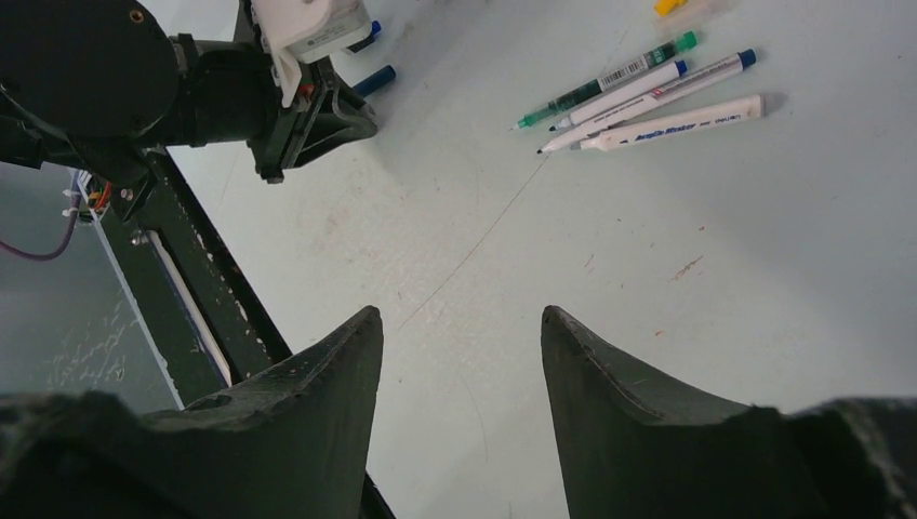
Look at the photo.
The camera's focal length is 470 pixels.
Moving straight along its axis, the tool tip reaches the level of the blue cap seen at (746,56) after 16.9 cm.
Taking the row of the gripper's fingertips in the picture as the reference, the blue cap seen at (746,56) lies above it.
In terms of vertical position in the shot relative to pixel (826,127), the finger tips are further down.
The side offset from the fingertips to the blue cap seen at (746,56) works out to 15.9 cm right.
